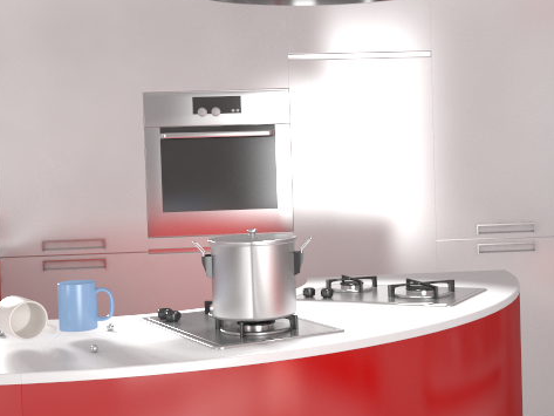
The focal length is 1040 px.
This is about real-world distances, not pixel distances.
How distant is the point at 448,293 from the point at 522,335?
1899 mm

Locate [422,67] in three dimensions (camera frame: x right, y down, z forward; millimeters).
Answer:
(608, -588, 4305)

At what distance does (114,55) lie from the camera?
426 centimetres

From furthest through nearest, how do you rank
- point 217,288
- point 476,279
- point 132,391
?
1. point 476,279
2. point 217,288
3. point 132,391

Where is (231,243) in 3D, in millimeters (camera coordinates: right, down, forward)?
(-93, 72, 2142)

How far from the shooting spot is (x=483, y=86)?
432cm

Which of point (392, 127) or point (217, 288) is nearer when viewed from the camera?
point (217, 288)

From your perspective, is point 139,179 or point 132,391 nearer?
point 132,391

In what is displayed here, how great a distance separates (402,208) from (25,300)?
244 centimetres

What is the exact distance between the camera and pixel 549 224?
4.36 m

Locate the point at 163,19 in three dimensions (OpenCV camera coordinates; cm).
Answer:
(-46, -77, 426)

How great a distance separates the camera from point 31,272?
4.30m

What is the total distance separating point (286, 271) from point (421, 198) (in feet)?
7.37

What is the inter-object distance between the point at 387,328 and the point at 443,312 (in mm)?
238

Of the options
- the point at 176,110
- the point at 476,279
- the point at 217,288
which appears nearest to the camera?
the point at 217,288

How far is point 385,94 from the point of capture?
431cm

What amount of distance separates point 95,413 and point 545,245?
112 inches

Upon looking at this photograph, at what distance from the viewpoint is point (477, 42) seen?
4.31m

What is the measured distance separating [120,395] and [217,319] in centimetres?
38

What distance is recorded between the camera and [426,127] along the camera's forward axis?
170 inches

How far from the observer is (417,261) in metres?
4.35

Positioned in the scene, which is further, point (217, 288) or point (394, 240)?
point (394, 240)

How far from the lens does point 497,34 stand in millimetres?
4307
